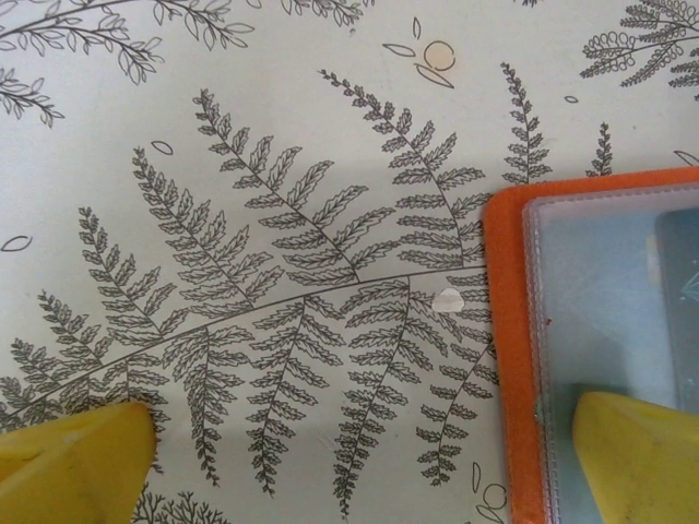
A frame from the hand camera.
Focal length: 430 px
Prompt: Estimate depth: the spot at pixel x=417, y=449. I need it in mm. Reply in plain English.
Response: In camera coordinates, the spot at pixel x=417, y=449 has a depth of 98 millimeters.

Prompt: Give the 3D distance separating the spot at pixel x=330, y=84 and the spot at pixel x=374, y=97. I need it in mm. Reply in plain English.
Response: The 3D distance between the spot at pixel x=330, y=84 and the spot at pixel x=374, y=97 comes to 11 millimeters.

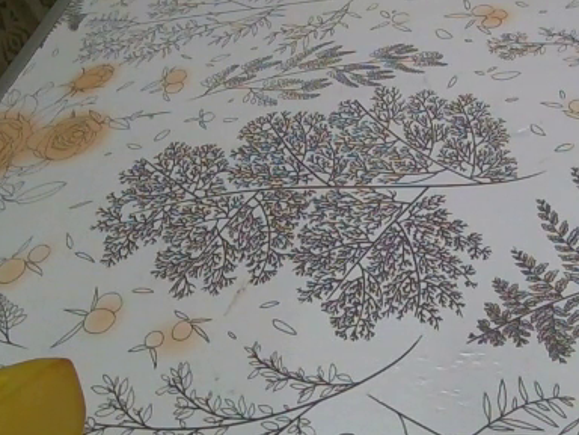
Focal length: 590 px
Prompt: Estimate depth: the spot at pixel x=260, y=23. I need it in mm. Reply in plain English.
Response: In camera coordinates, the spot at pixel x=260, y=23 has a depth of 286 millimeters.

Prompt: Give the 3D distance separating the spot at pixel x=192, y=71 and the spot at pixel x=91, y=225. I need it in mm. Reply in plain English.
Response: The 3D distance between the spot at pixel x=192, y=71 and the spot at pixel x=91, y=225 comes to 88 millimeters.

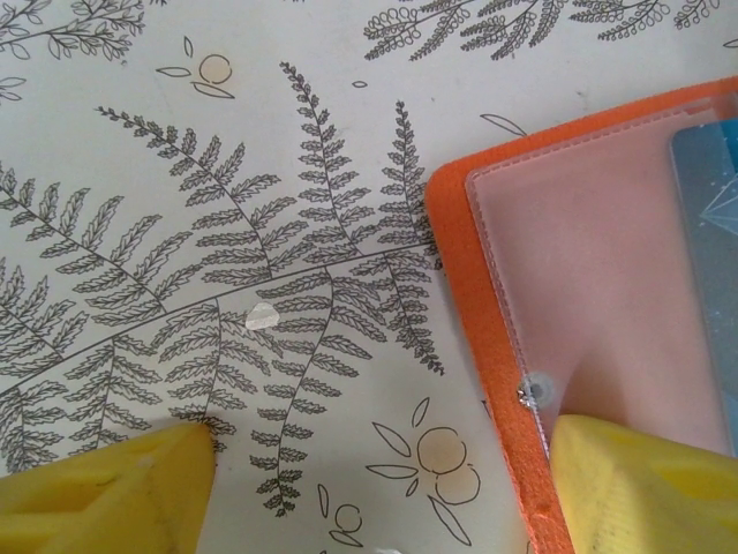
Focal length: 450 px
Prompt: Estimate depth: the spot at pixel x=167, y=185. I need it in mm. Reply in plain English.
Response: In camera coordinates, the spot at pixel x=167, y=185 has a depth of 101 millimeters.

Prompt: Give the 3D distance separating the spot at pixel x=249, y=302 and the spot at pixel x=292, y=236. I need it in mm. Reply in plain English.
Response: The 3D distance between the spot at pixel x=249, y=302 and the spot at pixel x=292, y=236 comes to 18 millimeters.

